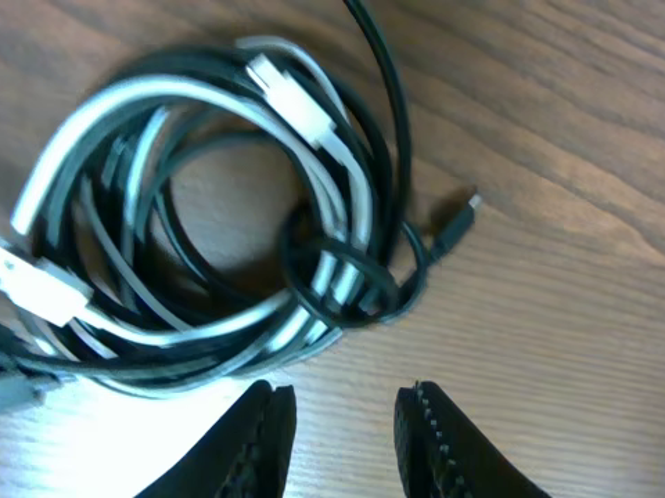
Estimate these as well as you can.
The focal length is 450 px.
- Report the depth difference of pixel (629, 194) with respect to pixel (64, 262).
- About 2.5in
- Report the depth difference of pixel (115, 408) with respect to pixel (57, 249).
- About 1.6in
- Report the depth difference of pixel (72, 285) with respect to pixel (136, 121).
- About -0.8in
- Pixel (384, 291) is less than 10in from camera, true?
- Yes
